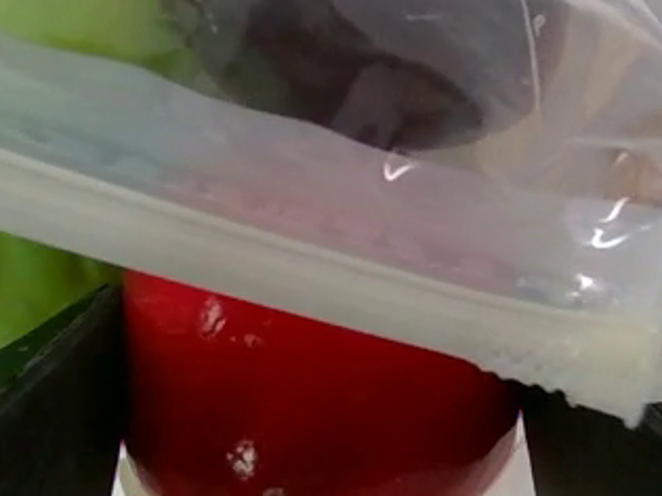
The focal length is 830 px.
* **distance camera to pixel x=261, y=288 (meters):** 0.105
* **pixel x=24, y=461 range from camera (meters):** 0.096
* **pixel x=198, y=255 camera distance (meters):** 0.105
